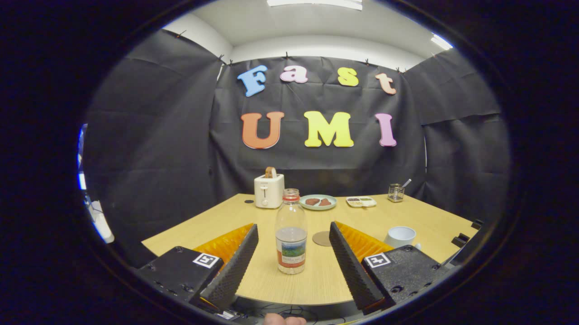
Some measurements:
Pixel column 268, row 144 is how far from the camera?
99.8 cm.
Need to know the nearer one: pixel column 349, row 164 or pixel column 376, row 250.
Pixel column 376, row 250.
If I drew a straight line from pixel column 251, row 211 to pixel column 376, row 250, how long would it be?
62.3 cm.
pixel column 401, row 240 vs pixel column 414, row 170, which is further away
Pixel column 414, row 170.
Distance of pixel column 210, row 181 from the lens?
98.1 cm.
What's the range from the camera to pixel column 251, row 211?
63.0 cm.
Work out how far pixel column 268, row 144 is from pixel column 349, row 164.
58.1 cm.
